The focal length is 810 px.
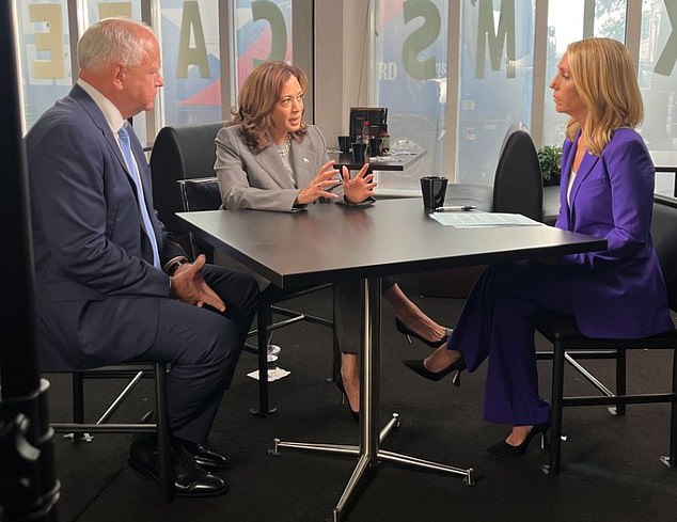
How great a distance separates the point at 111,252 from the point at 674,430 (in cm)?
170

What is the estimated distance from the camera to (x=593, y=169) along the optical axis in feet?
7.68

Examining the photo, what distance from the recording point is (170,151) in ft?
11.9

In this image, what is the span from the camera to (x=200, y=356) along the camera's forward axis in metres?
2.15

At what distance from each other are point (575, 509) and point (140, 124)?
179 inches

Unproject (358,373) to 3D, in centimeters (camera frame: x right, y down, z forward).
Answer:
(7, 38, 271)

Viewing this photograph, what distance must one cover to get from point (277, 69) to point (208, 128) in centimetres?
105

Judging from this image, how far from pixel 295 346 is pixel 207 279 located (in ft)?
3.33

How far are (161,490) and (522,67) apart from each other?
382 cm

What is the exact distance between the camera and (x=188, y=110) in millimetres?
5797

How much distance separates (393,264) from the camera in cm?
173

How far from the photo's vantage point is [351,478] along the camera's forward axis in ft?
7.29

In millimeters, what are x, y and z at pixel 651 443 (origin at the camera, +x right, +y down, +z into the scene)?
(995, 580, 2564)

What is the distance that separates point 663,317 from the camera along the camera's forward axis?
7.61 ft

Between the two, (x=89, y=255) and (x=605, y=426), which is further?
(x=605, y=426)

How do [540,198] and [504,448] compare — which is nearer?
[504,448]

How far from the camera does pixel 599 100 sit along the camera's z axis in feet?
7.78

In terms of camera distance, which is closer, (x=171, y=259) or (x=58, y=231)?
(x=58, y=231)

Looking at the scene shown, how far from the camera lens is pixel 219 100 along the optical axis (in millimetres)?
5695

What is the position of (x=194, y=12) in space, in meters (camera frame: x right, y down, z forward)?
(-1.00, -1.73, 5.61)

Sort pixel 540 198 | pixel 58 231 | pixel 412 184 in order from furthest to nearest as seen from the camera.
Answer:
pixel 412 184 > pixel 540 198 > pixel 58 231

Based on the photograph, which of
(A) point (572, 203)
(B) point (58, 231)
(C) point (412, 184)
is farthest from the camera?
(C) point (412, 184)

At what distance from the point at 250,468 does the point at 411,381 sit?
925 millimetres
